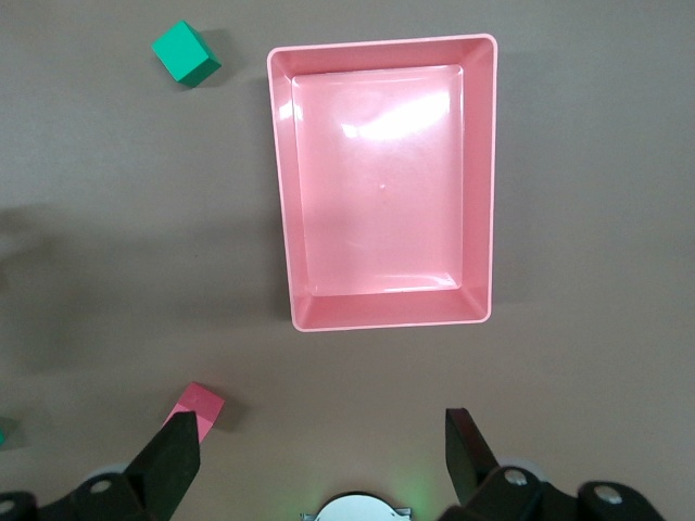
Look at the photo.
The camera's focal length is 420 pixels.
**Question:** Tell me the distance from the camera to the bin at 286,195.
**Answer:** Approximately 49 centimeters.

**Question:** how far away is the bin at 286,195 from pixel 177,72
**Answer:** About 19 centimeters.

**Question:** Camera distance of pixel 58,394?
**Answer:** 66 centimeters from the camera.

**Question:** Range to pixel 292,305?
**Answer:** Estimated at 51 centimeters.

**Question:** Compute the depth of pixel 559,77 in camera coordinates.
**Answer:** Close to 53 centimeters.

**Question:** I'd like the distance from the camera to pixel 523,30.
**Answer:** It's roughly 51 centimeters from the lens.

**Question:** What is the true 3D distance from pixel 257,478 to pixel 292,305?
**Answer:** Roughly 37 centimeters.

